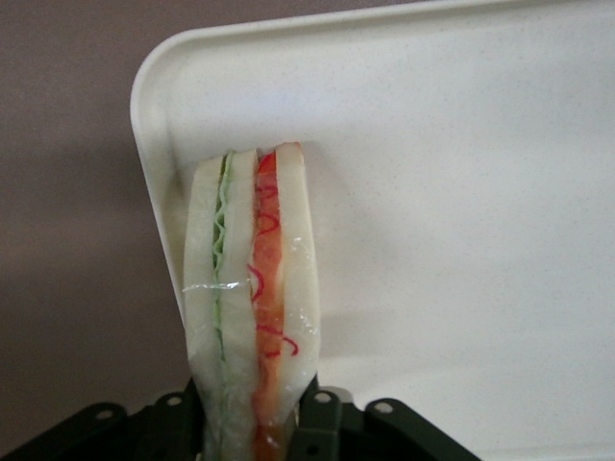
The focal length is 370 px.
<question>Quick one: depth of the sandwich @ x=252, y=289? In inches, please.</question>
<answer>4.9 inches</answer>
<question>Quick one: depth of the tray @ x=461, y=191? In inches, please.</question>
<answer>7.0 inches</answer>
<question>Quick one: depth of the spot at pixel x=26, y=206? In inches, please.</question>
<answer>7.3 inches</answer>
<question>Quick one: depth of the spot at pixel x=168, y=64? In inches, please.</question>
<answer>6.3 inches</answer>
<question>Quick one: depth of the spot at pixel x=113, y=350? In inches, please.</question>
<answer>8.4 inches</answer>
<question>Quick one: depth of the spot at pixel x=446, y=112? In inches, please.</question>
<answer>6.6 inches</answer>
<question>Please tell me whether the spot at pixel x=159, y=331 or the spot at pixel x=159, y=189 is farther from the camera.</question>
<answer>The spot at pixel x=159, y=331</answer>
<question>Along the viewing direction, how far away is the spot at pixel x=553, y=242? In inches, please.</question>
<answer>7.4 inches</answer>
